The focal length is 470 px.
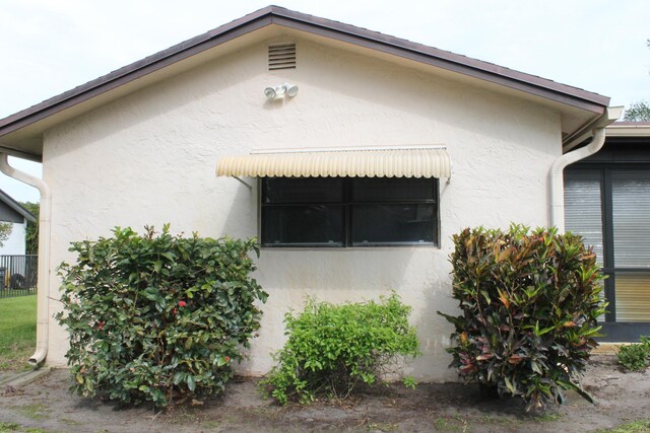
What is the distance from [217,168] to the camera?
19.2 ft

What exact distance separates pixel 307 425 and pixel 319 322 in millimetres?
1095

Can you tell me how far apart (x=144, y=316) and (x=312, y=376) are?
2091 mm

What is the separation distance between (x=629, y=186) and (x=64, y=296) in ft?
28.3

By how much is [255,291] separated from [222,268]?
63cm

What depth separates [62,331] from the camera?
7.08 metres

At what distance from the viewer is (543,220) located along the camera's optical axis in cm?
628

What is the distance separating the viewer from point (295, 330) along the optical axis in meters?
5.43

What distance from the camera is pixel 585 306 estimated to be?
4.97 m

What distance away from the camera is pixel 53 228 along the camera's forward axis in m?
7.23

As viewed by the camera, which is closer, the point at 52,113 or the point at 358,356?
the point at 358,356

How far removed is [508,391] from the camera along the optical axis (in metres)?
5.07

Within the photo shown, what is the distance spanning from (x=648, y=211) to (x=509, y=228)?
3418mm

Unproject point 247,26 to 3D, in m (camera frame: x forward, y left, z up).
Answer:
(6.52, 1.08, 2.65)

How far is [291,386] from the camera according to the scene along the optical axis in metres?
5.81

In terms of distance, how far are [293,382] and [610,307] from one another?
5572 millimetres

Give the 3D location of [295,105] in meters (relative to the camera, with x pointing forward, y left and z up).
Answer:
(6.87, 0.44, 1.63)

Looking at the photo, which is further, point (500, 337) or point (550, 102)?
point (550, 102)

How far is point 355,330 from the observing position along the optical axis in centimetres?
521

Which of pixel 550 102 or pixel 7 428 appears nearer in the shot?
pixel 7 428

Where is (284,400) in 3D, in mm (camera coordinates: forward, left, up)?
(5516, 473, -2168)
